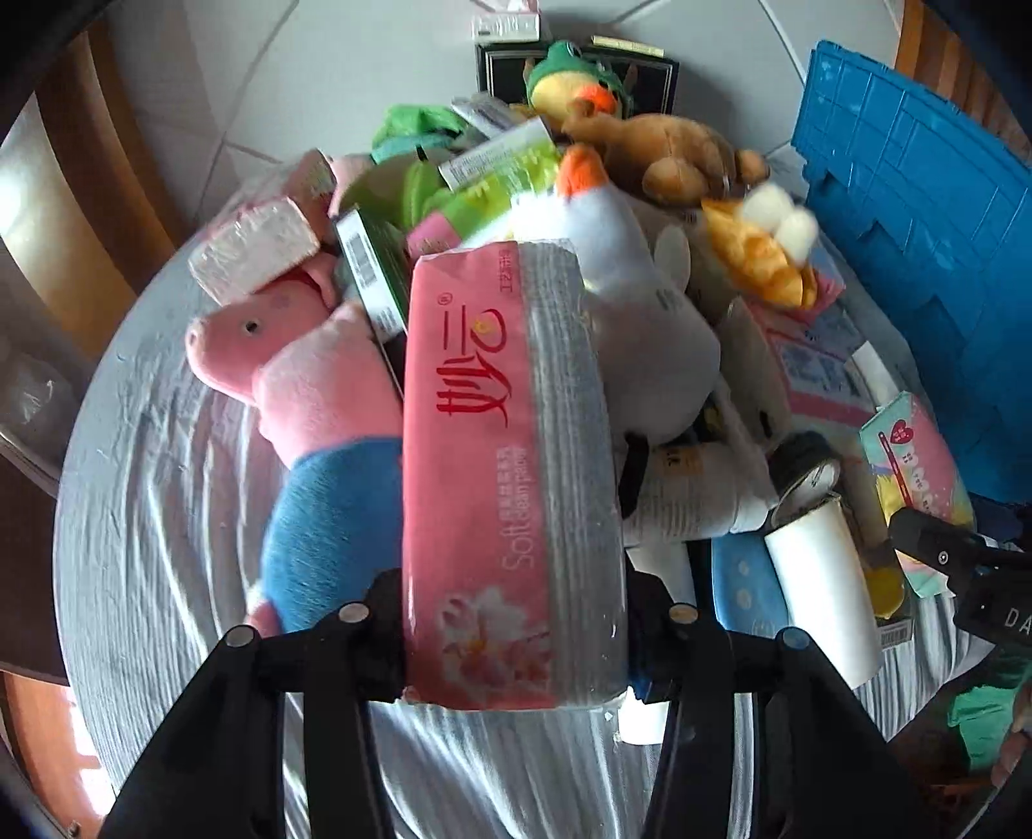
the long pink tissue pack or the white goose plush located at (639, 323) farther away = The white goose plush
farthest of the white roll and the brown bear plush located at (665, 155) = The brown bear plush
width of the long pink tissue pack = 4.5 centimeters
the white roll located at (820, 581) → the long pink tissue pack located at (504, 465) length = 16.9 centimeters
